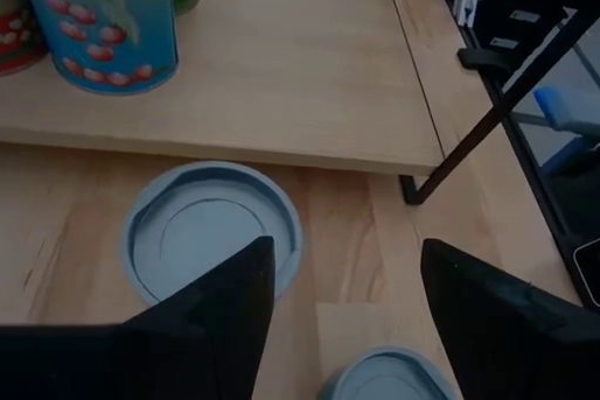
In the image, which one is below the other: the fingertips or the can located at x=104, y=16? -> The fingertips
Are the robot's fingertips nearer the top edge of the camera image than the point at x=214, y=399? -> Yes
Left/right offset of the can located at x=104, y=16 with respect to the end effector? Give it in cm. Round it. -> Left 11 centimeters
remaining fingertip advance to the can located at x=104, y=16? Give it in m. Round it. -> Around 0.09 meters
